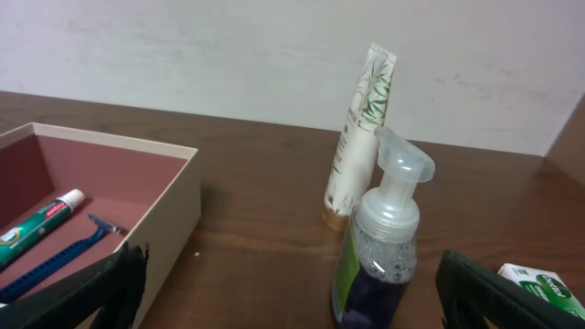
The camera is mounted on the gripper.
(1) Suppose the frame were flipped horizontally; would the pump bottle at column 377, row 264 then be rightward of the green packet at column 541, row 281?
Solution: yes
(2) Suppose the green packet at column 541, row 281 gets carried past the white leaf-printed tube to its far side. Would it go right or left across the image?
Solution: left
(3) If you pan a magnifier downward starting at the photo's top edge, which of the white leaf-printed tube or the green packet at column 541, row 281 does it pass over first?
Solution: the white leaf-printed tube
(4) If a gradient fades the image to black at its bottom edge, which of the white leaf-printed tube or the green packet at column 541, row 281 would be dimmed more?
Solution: the green packet
